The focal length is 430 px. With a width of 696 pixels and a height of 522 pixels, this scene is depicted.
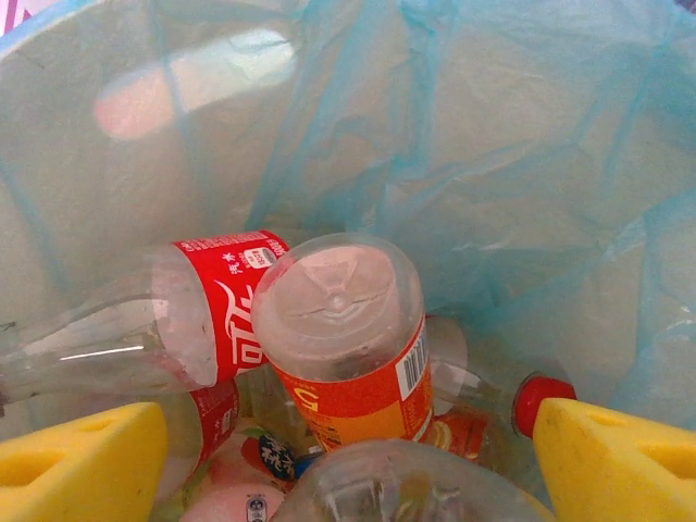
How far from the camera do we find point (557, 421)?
0.277 ft

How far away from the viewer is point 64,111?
172mm

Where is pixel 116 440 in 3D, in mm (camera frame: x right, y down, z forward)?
(-40, 32, 75)

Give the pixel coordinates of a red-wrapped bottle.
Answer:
[163,315]

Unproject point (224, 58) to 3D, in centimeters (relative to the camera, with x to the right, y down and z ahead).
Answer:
(-5.2, -9.0, 18.6)

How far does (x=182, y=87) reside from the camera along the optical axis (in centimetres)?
18.9

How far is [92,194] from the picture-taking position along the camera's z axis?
0.191m

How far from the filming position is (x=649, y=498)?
0.060 meters

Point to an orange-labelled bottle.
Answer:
(349, 349)

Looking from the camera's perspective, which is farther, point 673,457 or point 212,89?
point 212,89

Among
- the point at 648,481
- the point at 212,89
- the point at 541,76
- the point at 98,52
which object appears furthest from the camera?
the point at 212,89

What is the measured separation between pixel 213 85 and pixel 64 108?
0.199ft

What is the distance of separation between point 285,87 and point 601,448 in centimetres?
17.9

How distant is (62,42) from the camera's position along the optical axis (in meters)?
0.162

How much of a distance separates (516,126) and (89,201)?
0.610 feet

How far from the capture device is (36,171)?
171 millimetres

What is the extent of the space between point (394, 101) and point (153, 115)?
0.108 meters

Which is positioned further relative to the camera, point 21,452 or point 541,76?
point 541,76

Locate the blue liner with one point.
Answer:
(489, 163)

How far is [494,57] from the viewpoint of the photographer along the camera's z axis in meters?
0.156
